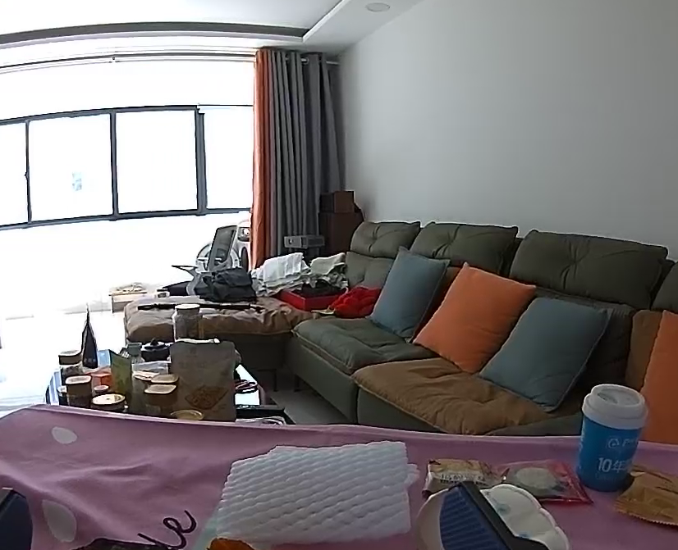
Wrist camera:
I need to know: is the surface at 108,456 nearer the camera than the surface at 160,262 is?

yes

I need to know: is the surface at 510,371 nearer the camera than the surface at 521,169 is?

yes

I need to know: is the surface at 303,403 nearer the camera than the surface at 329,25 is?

yes

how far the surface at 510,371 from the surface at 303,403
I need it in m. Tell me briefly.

Measured in 3D, the distance from the surface at 510,371 to the surface at 303,403 is 1.04 m.

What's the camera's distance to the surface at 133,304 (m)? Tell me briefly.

The distance from the camera to the surface at 133,304 is 2.74 m.

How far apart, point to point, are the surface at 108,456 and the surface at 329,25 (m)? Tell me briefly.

The straight-line distance between the surface at 108,456 and the surface at 329,25 is 3.33 m.

